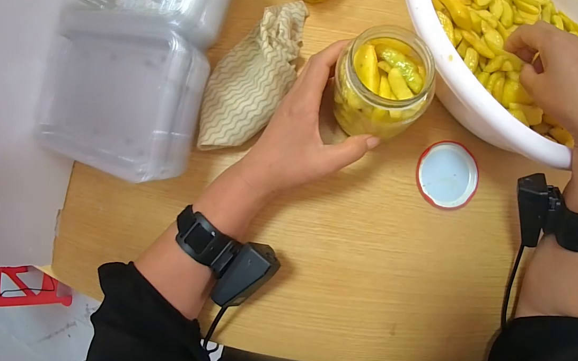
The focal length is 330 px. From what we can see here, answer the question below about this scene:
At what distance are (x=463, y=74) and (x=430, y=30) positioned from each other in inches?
1.73

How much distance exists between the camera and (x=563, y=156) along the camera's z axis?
0.642 feet

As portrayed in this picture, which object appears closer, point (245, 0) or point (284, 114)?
point (284, 114)

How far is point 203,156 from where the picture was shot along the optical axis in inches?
13.30

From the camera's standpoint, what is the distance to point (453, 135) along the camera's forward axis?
0.32 meters

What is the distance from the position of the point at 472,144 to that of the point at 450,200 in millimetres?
70

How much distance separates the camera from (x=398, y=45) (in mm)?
249

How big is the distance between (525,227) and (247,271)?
26.1cm

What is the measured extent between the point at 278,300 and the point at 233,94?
0.702ft

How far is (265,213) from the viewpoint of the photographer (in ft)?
1.09

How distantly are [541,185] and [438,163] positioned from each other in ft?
0.38

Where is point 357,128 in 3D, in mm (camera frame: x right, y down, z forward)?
(60, -46, 283)

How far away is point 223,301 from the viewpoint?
0.28 metres

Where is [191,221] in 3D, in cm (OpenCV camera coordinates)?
(-8.8, 3.7, 28.2)

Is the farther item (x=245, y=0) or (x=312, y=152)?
(x=245, y=0)

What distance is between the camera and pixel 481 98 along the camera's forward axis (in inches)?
8.13

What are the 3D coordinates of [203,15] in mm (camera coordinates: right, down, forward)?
(-82, -150, 268)

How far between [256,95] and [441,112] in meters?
0.20

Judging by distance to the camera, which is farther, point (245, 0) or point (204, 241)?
point (245, 0)

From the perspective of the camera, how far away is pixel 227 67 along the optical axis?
0.33m

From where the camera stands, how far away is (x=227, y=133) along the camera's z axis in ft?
1.05
